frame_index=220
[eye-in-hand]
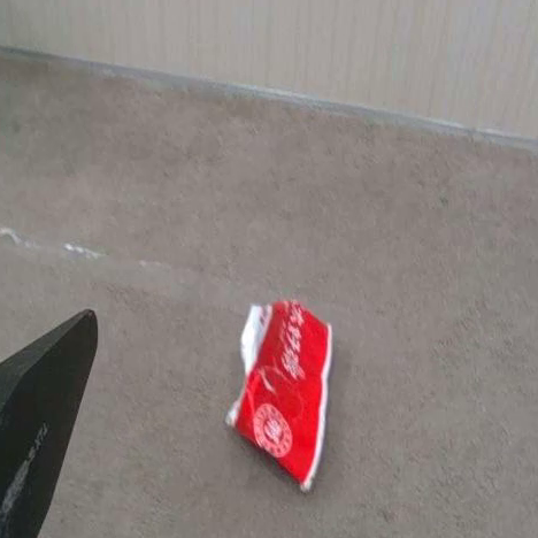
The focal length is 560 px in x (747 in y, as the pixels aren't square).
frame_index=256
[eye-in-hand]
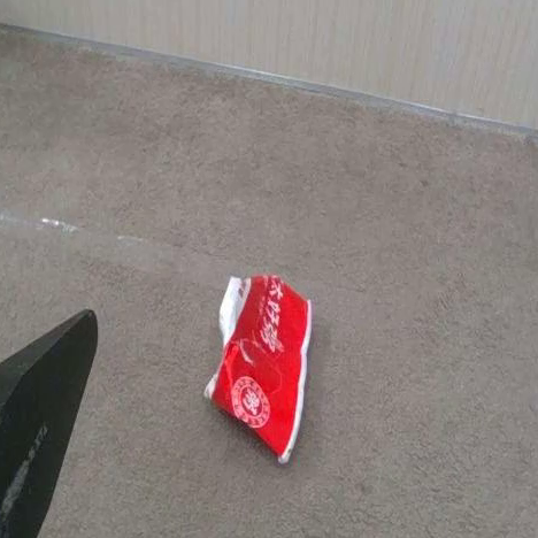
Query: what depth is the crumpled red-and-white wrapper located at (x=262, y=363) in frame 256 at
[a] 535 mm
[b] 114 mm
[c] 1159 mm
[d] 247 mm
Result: a
